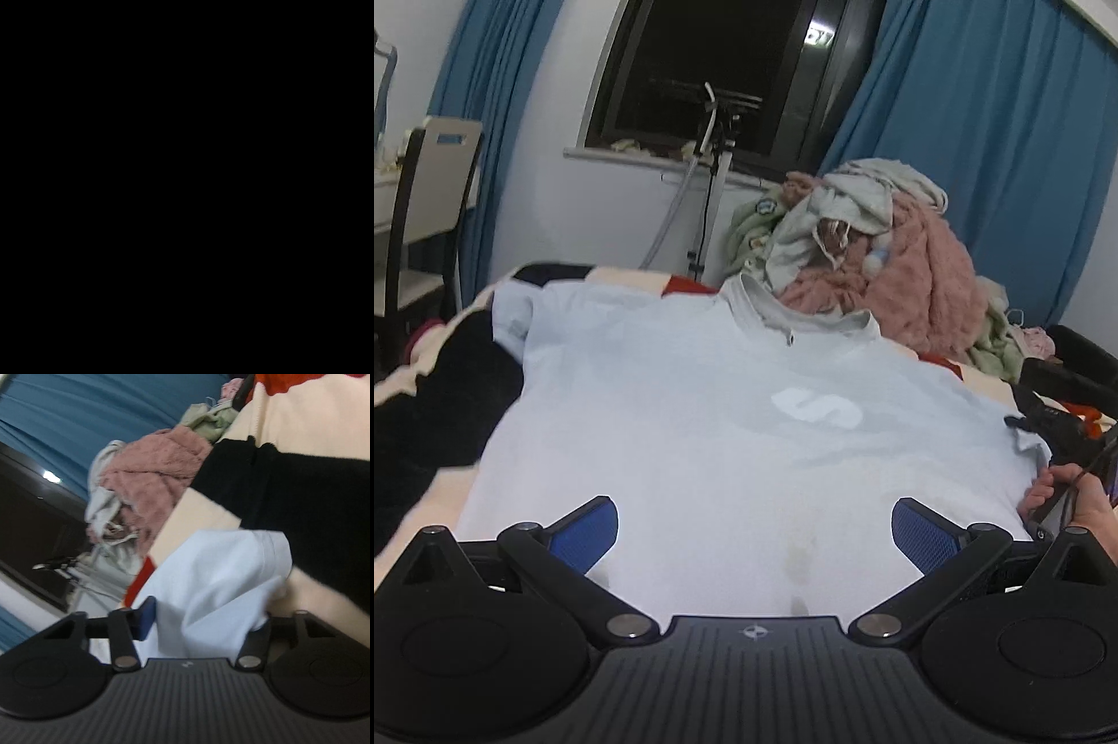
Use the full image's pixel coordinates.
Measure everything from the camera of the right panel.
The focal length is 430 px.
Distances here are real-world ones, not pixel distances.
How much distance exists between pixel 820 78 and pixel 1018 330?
1323mm

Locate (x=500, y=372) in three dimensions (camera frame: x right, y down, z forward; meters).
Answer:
(-0.206, -0.002, 0.316)

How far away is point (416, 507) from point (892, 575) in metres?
0.31

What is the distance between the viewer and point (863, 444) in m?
0.40

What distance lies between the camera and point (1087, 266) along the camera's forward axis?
1.63m

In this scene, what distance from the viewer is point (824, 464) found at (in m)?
0.36

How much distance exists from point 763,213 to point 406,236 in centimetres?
111.7

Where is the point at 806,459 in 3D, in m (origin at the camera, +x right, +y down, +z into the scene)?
(0.051, 0.075, 0.357)

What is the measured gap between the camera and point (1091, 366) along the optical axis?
1.42m

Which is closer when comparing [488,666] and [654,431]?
[488,666]

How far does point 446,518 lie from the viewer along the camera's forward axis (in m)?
0.19

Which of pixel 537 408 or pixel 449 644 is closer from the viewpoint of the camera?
pixel 449 644

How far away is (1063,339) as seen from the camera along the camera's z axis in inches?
63.80

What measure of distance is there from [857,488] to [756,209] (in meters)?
1.26

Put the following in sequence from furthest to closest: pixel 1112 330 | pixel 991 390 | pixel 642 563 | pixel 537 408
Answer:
1. pixel 1112 330
2. pixel 991 390
3. pixel 537 408
4. pixel 642 563

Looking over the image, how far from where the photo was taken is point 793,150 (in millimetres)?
1652

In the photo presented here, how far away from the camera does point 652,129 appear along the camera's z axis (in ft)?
5.15

